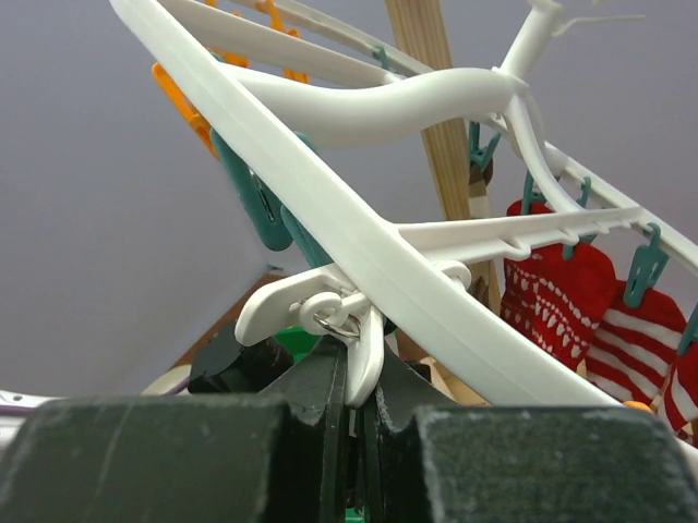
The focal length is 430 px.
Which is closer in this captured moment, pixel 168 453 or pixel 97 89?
pixel 168 453

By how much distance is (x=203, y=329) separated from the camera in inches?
40.76

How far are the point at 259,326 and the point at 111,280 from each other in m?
0.860

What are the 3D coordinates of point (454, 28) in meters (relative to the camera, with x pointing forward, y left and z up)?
(0.564, -0.128, 0.318)

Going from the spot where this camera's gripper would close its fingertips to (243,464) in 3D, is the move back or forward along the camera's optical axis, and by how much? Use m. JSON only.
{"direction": "back", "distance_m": 0.113}

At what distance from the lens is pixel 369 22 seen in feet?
2.045

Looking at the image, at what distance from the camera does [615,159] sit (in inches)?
22.63

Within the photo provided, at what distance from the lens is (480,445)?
0.109ft

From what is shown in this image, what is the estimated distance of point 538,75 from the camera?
55.6 centimetres

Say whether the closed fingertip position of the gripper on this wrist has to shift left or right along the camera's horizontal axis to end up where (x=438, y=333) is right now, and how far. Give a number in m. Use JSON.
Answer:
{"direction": "right", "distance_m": 0.022}

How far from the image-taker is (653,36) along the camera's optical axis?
48.2 centimetres

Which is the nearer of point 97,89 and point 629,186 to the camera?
point 629,186

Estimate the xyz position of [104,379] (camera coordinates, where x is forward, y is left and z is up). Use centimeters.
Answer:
(84.6, 50.5, -22.2)

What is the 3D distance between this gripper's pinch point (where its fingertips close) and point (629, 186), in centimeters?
59.2

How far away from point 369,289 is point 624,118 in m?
0.581

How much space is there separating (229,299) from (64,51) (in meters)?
0.607

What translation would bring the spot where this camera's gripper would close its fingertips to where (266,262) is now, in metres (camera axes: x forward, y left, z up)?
(1.035, 0.250, 0.035)

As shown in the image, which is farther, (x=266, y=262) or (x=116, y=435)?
(x=266, y=262)

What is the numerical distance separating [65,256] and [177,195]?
0.258m

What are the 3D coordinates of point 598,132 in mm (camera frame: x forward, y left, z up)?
(565, -320, 181)

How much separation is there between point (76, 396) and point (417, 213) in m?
0.737

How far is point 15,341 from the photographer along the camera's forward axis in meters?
0.716

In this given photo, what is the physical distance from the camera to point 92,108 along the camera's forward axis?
2.549ft

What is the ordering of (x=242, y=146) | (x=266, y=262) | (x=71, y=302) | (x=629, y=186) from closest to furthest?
(x=242, y=146)
(x=629, y=186)
(x=71, y=302)
(x=266, y=262)

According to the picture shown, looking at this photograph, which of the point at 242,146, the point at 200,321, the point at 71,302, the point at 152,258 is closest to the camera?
the point at 242,146

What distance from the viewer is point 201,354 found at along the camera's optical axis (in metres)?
0.331

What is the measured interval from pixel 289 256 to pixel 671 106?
845 mm
